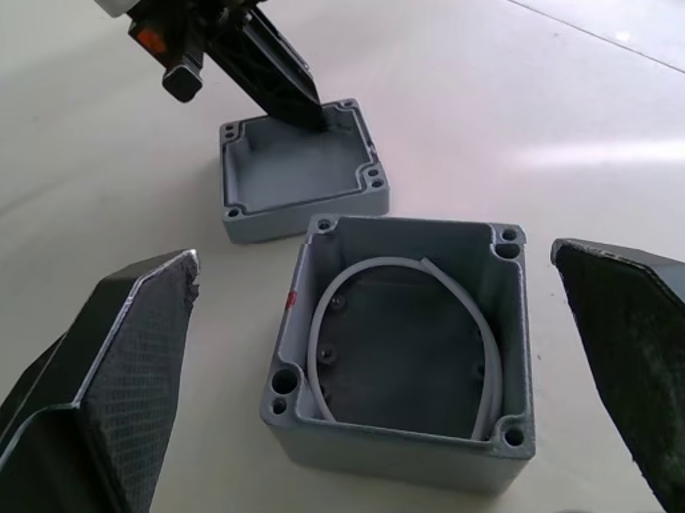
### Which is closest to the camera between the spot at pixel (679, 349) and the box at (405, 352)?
the spot at pixel (679, 349)

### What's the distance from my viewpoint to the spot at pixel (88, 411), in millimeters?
60 millimeters

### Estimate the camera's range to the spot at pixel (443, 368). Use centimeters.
18.2 centimeters

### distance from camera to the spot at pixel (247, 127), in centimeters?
26.0 centimeters

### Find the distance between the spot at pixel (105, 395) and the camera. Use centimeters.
6.4 centimeters

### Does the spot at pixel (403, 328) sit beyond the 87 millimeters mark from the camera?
yes

